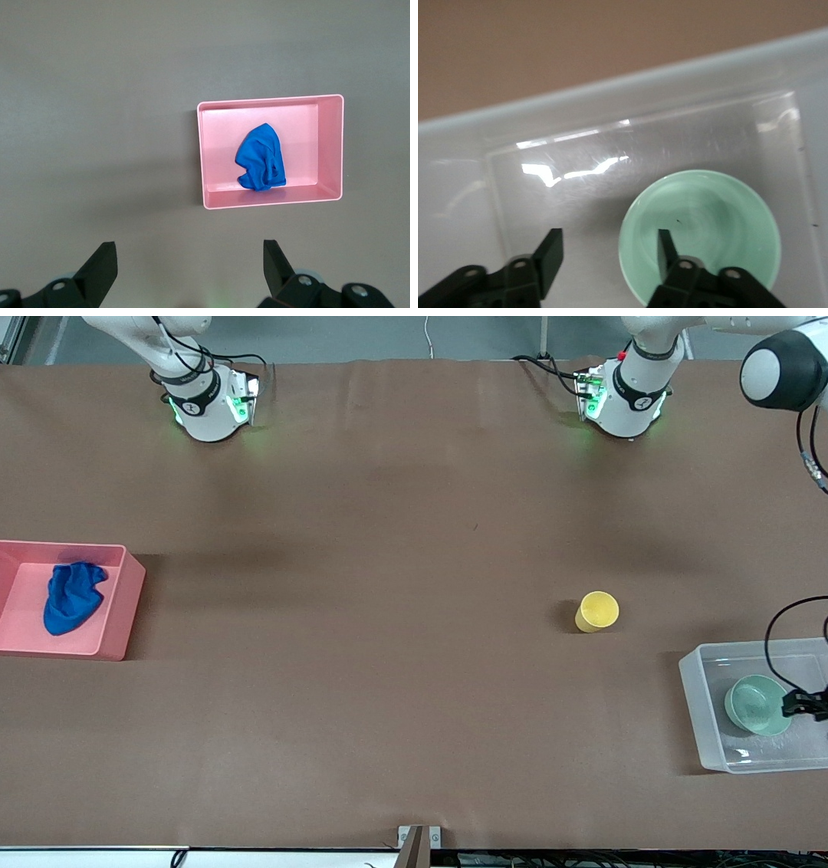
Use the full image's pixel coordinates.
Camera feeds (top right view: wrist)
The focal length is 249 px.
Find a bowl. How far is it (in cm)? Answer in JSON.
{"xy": [699, 234], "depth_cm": 23.4}
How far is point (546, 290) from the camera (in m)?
0.125
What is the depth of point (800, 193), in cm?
22.7
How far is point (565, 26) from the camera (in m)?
0.236
